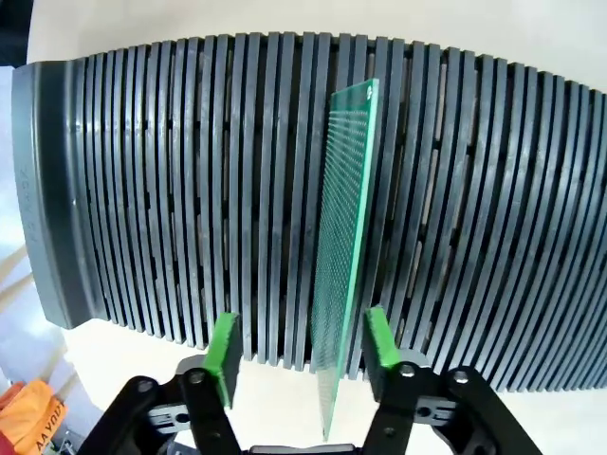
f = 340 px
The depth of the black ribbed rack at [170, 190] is 171 mm.
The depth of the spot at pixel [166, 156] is 163 mm.
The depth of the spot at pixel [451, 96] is 129 mm.
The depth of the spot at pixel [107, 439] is 69 mm.
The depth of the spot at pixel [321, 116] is 143 mm.
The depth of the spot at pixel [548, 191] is 131 mm.
